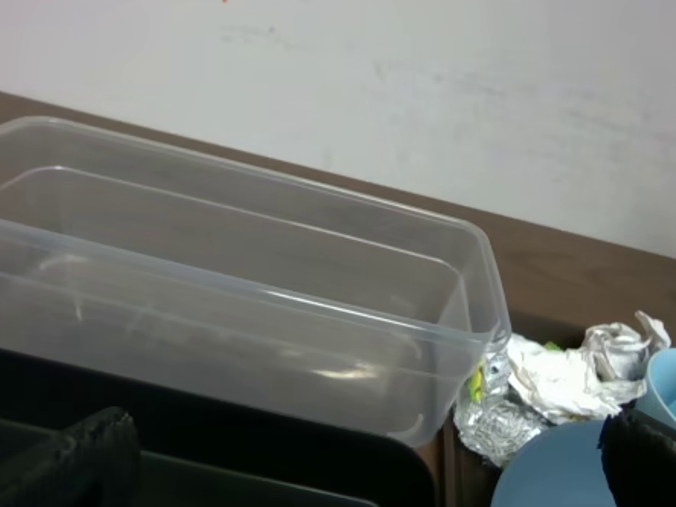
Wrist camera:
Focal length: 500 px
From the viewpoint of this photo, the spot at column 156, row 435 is 10in away.
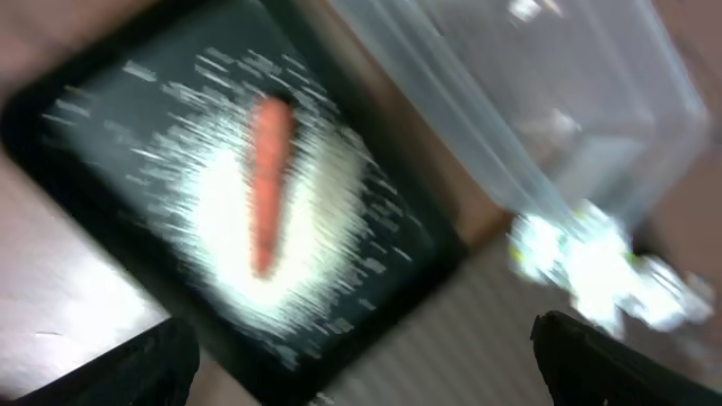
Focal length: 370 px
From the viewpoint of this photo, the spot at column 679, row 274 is 16in away.
